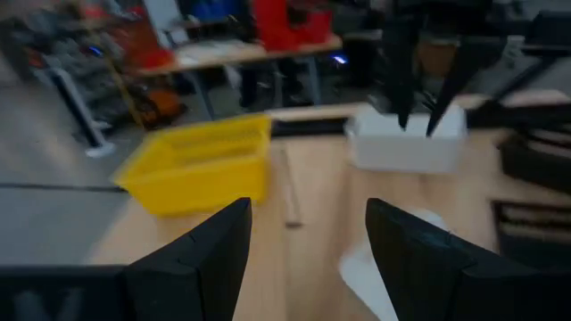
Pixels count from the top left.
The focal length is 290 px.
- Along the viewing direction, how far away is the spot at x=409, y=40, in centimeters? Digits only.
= 23.5
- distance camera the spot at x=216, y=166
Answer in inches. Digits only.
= 10.5
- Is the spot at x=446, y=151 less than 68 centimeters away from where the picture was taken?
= Yes.
